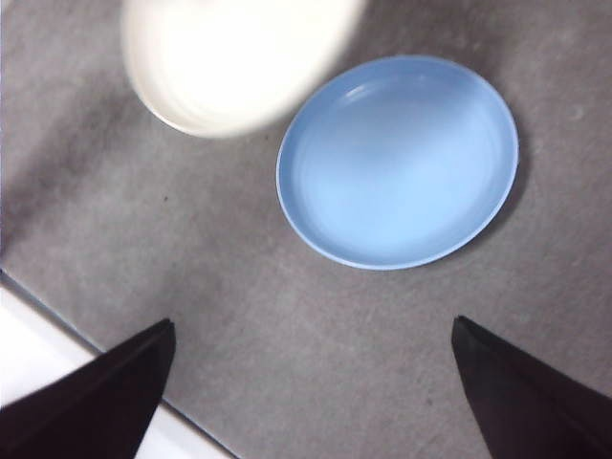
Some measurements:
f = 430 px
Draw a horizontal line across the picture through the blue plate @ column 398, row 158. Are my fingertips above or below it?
In the picture, the fingertips are below the blue plate @ column 398, row 158.

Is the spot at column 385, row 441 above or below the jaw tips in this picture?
In the picture, the spot at column 385, row 441 is below the jaw tips.

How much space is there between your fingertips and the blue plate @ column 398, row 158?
It measures 0.285 m.

